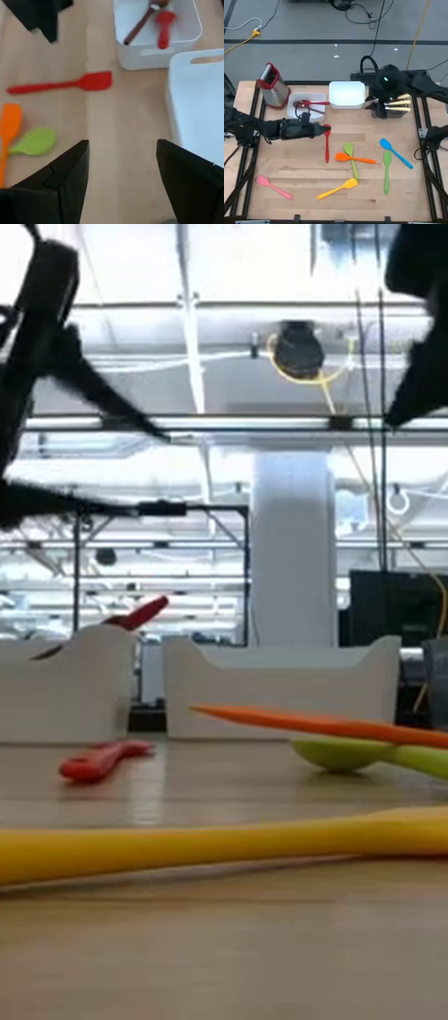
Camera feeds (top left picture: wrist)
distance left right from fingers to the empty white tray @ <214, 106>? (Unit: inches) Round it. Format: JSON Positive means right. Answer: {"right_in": 7}
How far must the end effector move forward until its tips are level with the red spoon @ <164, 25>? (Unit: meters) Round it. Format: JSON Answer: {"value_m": 0.35}
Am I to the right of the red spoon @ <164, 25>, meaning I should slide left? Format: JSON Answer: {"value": false}
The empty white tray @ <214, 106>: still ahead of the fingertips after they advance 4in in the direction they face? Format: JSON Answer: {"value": true}
